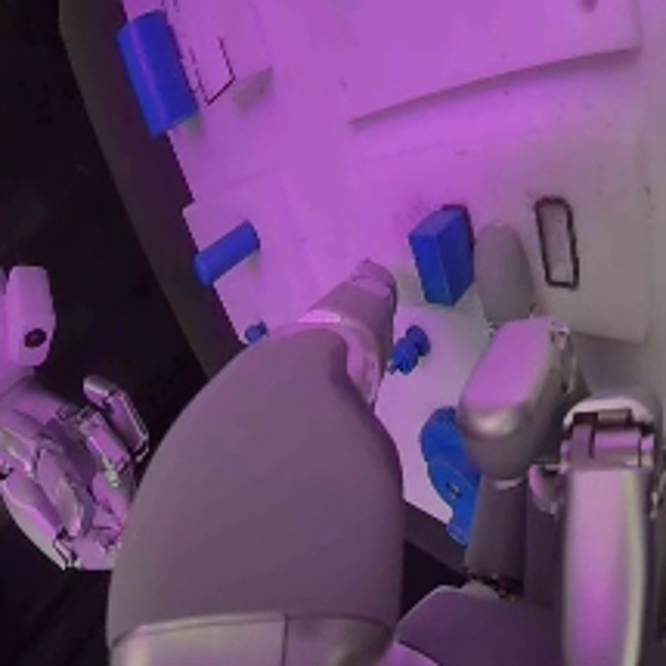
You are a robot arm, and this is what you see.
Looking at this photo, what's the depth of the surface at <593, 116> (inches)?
3.5in

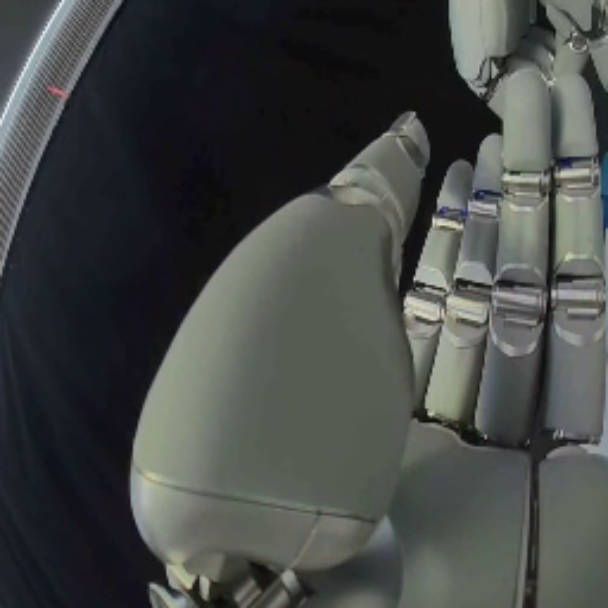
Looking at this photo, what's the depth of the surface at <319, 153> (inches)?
23.5in

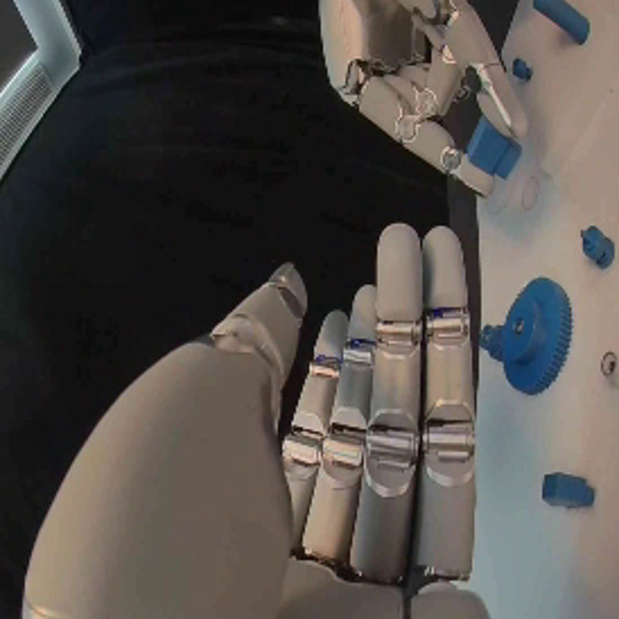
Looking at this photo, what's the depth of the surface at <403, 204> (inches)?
26.7in

